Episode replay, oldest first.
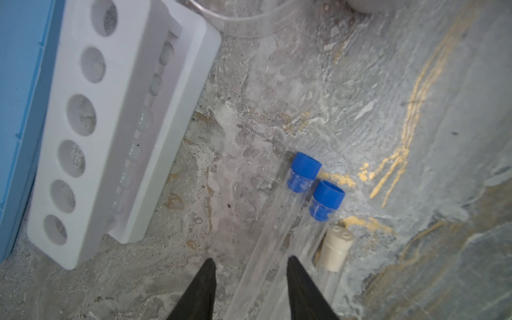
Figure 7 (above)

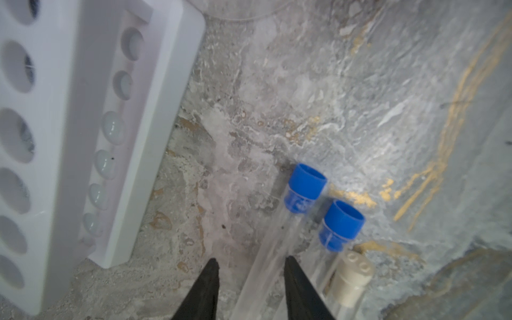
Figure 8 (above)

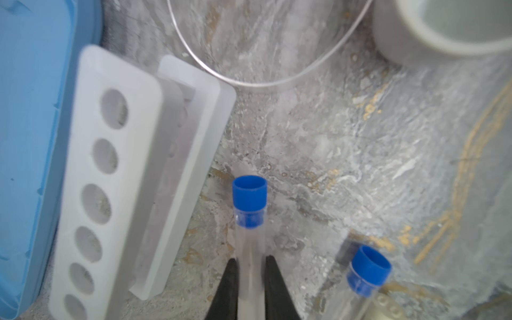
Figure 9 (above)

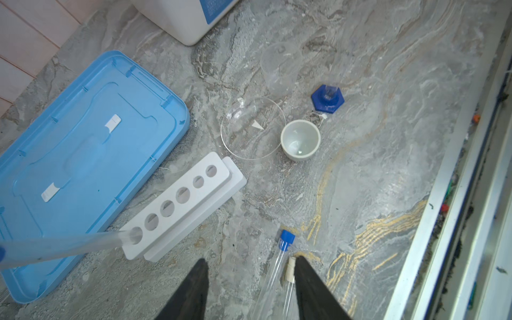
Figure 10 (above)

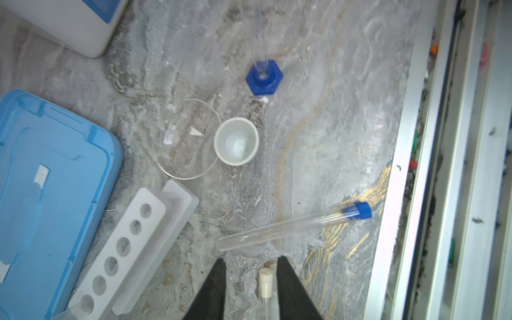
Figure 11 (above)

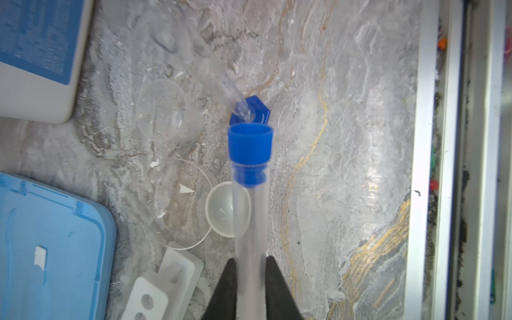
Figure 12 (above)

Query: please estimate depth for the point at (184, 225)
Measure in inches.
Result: 8.1 inches.
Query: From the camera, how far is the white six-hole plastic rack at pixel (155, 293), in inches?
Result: 6.2 inches.
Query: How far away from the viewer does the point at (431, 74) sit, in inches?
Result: 6.0 inches.
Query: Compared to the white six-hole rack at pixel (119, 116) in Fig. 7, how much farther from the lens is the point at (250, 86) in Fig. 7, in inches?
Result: 1.3 inches.
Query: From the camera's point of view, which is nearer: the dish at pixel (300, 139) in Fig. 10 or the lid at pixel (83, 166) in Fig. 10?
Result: The dish.
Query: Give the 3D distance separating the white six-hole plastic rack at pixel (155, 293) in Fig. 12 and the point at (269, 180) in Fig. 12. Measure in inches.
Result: 5.5 inches.
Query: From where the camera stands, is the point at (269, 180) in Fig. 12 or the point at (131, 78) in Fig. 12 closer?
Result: The point at (269, 180) in Fig. 12.
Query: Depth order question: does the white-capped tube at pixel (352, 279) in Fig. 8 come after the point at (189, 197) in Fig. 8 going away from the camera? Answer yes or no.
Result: No.
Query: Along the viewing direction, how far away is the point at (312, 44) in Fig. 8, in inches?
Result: 3.1 inches.
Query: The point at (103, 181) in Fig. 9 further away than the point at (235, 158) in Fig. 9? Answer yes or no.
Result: No.
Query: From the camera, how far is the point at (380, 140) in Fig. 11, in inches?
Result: 7.3 inches.
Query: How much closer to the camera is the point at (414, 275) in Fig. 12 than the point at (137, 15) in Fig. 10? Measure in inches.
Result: 8.4 inches.
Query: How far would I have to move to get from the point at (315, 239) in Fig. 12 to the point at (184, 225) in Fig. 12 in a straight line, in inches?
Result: 5.6 inches.
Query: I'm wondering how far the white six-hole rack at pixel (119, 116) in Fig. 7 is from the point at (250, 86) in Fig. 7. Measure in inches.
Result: 2.8 inches.
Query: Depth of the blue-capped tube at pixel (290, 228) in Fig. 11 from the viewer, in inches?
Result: 7.6 inches.
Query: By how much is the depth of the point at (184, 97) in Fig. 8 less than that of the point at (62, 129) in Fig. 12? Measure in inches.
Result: 6.2 inches.
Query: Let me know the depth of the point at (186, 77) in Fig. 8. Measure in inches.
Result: 3.5 inches.
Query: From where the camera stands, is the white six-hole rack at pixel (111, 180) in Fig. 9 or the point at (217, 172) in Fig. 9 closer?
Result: The white six-hole rack at pixel (111, 180) in Fig. 9.
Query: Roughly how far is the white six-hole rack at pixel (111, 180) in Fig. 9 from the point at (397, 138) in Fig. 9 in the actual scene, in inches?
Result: 5.0 inches.
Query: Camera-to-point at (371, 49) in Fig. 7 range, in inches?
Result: 3.7 inches.
